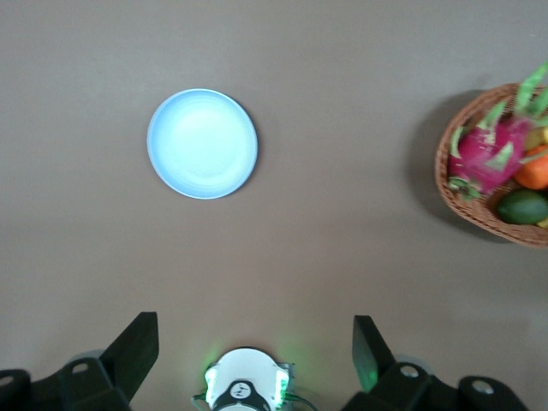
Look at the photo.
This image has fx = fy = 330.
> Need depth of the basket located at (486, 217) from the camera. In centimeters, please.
Approximately 60.5cm.
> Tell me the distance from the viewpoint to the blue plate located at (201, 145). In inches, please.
About 24.4in.
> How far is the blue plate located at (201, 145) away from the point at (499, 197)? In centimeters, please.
It's about 56.3cm.
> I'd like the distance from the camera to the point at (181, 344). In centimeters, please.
Close to 74.7cm.
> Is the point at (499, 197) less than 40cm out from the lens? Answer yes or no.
no
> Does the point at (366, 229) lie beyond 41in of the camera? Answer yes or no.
no
